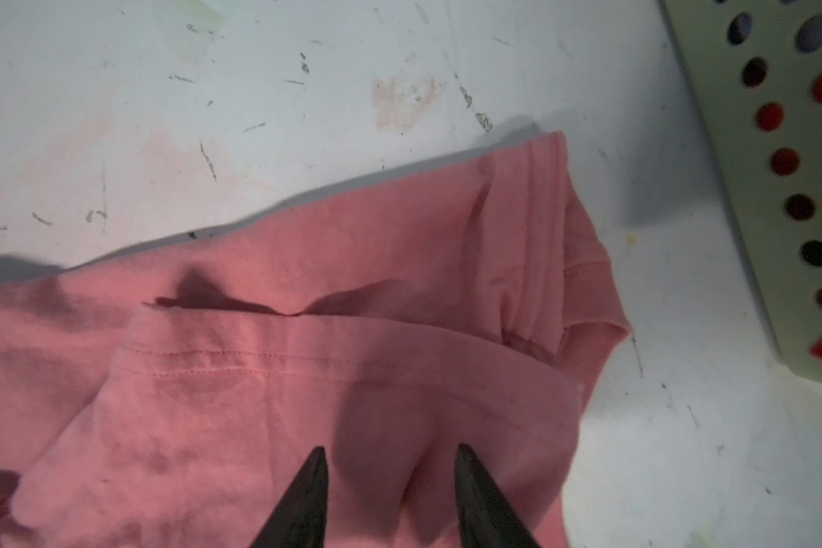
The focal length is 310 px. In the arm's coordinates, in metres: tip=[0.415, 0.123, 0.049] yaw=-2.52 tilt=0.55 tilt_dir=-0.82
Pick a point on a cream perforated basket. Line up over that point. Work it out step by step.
Cream perforated basket: at (749, 39)
Where the gripper would land: (389, 419)
Offset right in the image ≈ 0.126 m
Offset up in the image ≈ 0.130 m
Image right, in the arm's axes = (cos(yaw), sin(yaw)) = (cos(-2.52), sin(-2.52)) = (-0.813, -0.582)
Image up, in the arm's axes = (-sin(yaw), cos(yaw)) = (0.582, -0.813)
Move = offset right × image right + offset up × image up = 0.126 × (-0.813, -0.582) + 0.130 × (0.582, -0.813) = (-0.027, -0.179) m
Goal = tip + move = (0.415, 0.123) + (-0.027, -0.179) = (0.388, -0.056) m
Distance to move = √((-0.027)² + (-0.179)²) = 0.181 m
Lined up to begin with (within 0.02 m)? 0.181 ≥ 0.02, so no
